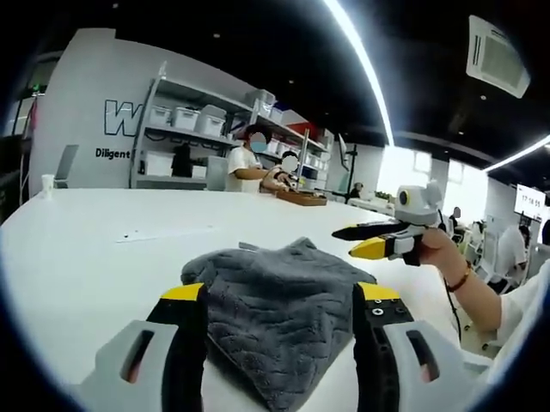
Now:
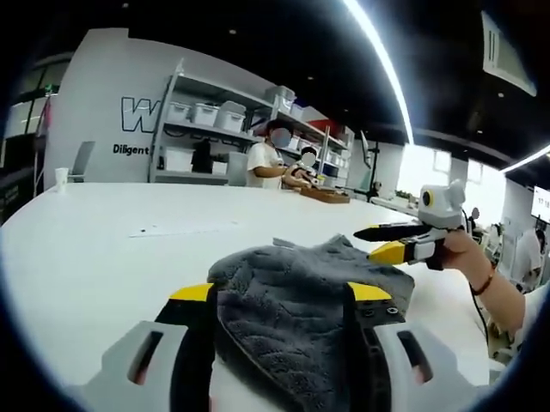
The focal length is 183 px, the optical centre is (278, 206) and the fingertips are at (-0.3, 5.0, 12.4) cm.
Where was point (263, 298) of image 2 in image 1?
[224, 292]
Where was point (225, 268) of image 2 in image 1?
[195, 267]
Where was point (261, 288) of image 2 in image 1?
[224, 284]
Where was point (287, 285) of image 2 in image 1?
[246, 282]
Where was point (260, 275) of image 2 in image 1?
[223, 273]
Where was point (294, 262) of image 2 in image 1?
[253, 262]
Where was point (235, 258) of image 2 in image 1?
[203, 259]
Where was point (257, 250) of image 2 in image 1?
[222, 252]
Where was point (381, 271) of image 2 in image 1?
[339, 271]
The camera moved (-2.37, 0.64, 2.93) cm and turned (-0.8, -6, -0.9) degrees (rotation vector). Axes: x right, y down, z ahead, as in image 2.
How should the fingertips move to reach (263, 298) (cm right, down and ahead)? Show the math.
In image 1: (224, 292)
Lens distortion: too large to triangulate
Depth by eye ≈ 13.0 cm
Right of the camera ≈ -1.2 cm
Down from the camera ≈ 7.3 cm
Offset = (right, down, depth) - fingertips = (-1.2, 7.3, 13.0) - (-0.3, 5.0, 12.4) = (-0.9, 2.3, 0.6) cm
Between the fingers? no
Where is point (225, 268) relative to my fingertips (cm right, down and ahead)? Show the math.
In image 1: (195, 267)
Lens distortion: too large to triangulate
Depth by eye ≈ 14.9 cm
Right of the camera ≈ -4.6 cm
Down from the camera ≈ 5.5 cm
Offset = (right, down, depth) - fingertips = (-4.6, 5.5, 14.9) - (-0.3, 5.0, 12.4) = (-4.3, 0.5, 2.5) cm
Between the fingers? no
